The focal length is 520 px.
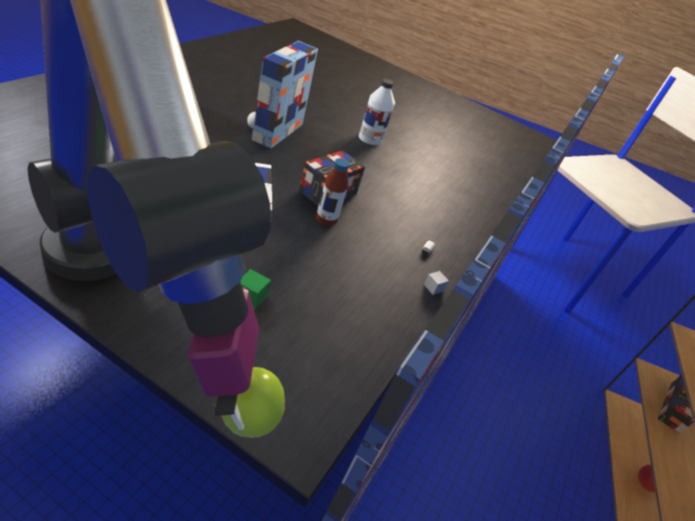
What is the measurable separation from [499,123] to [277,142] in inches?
32.88

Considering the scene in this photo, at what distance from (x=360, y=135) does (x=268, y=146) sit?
280 millimetres

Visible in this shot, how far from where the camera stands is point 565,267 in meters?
2.335

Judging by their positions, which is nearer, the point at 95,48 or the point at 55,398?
the point at 95,48

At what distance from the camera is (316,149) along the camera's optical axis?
1324 millimetres

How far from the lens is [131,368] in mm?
747

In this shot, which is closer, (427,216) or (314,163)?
(314,163)

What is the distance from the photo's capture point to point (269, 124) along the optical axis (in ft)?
4.063

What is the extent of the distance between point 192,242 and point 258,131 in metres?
0.906

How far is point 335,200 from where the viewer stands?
41.61 inches

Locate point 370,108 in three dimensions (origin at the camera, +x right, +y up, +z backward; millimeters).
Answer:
(60, 396, -1364)

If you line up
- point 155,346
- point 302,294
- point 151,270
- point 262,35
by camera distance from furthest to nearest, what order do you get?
point 262,35, point 302,294, point 155,346, point 151,270

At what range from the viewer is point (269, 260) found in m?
0.974

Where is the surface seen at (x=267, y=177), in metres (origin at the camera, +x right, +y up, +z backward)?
(-0.181, 0.187, -1.177)

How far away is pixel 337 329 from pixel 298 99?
670 millimetres

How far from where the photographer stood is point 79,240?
81.1 centimetres

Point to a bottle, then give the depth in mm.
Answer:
[378, 114], 1360 mm

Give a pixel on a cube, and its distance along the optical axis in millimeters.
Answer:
(256, 286), 858 millimeters

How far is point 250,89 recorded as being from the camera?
58.50 inches
